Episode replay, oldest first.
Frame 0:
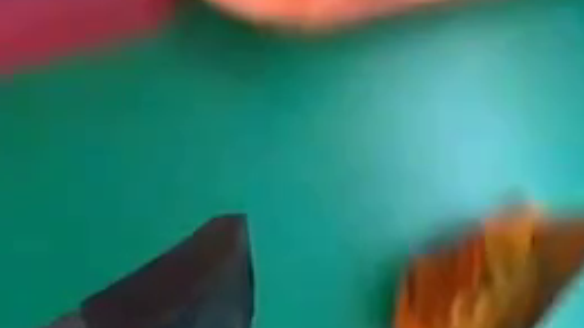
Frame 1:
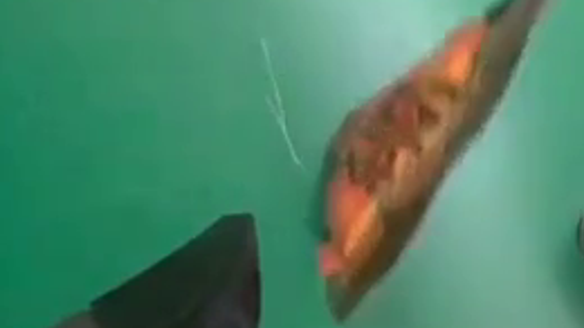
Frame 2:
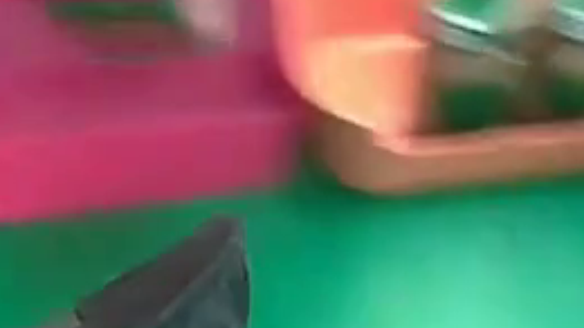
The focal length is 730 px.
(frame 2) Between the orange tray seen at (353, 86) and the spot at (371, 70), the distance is 0.018 m.
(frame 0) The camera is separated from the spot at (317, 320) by 0.269 m.
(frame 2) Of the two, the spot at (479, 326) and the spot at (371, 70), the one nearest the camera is the spot at (479, 326).
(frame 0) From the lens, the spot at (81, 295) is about 0.274 m away.
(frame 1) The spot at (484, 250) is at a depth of 0.243 m.
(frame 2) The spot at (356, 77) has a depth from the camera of 0.439 m.
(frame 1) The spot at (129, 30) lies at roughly 0.251 m from the camera.
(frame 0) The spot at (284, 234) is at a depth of 0.272 m.
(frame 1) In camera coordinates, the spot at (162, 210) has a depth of 0.248 m.
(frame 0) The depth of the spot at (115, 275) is 0.274 m.
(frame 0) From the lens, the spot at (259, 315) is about 0.270 m away.
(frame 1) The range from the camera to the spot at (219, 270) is 0.088 m.
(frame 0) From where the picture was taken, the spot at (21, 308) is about 0.274 m away.
